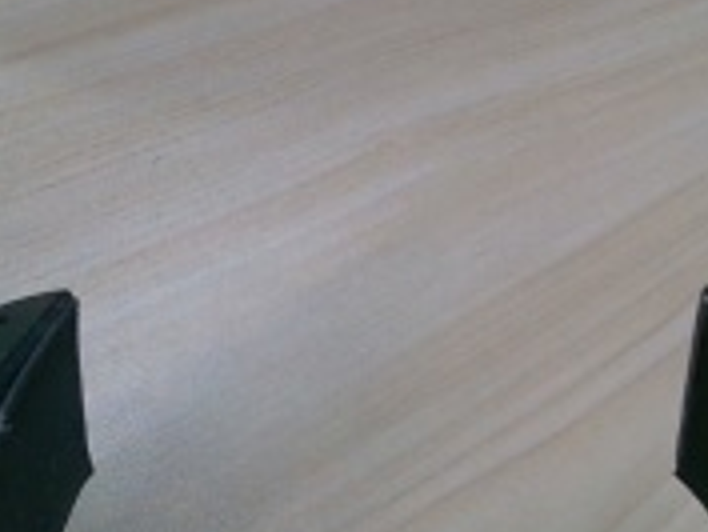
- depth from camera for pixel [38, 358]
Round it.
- About 0.08 metres.
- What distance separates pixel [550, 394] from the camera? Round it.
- About 0.16 metres.
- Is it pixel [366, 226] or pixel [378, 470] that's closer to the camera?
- Pixel [378, 470].
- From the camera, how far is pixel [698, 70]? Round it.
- About 0.23 metres.
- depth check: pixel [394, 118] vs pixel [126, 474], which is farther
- Pixel [394, 118].
